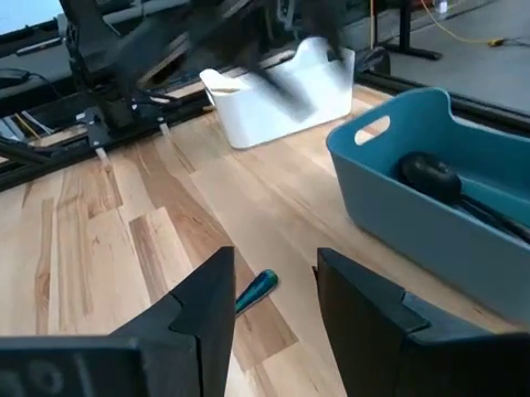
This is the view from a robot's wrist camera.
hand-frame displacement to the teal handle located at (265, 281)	Right: 0.2 in, down: 4.3 in and forward: 6.1 in
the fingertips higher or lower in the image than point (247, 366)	Higher
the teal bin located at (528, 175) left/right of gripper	Right
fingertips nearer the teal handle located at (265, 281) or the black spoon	The teal handle
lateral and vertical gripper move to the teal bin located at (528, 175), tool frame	Right: 8.6 in and down: 1.1 in
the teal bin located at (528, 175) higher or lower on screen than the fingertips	Higher
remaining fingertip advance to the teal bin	7.2 in
